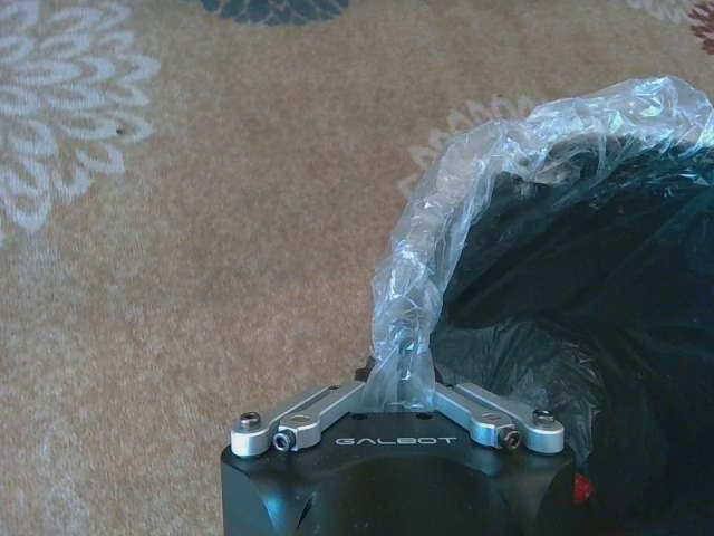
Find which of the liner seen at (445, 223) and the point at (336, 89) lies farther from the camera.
the point at (336, 89)
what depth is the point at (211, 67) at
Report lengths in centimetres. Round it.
57 cm
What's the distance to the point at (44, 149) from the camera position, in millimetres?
475 mm
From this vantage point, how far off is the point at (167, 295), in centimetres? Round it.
45 cm
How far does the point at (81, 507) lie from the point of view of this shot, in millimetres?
363 mm
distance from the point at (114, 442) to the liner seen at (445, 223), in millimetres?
372 mm
